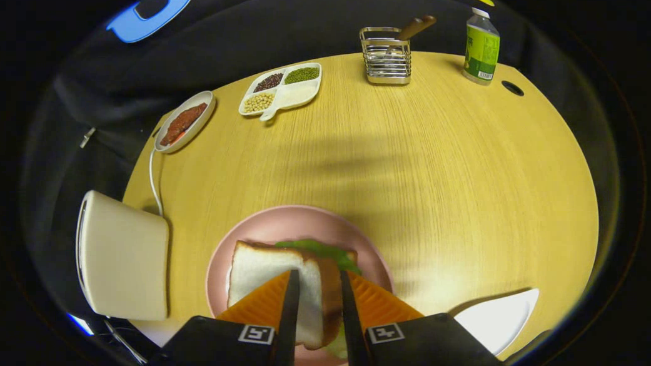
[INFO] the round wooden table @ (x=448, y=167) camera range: 20.8 cm
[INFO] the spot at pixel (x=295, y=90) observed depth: 32.9 cm
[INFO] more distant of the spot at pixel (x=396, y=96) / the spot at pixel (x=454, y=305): The spot at pixel (x=396, y=96)
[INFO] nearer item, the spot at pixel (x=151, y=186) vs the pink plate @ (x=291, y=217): The pink plate @ (x=291, y=217)
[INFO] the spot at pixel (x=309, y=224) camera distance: 19.8 cm
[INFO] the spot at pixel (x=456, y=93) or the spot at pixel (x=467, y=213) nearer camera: The spot at pixel (x=467, y=213)
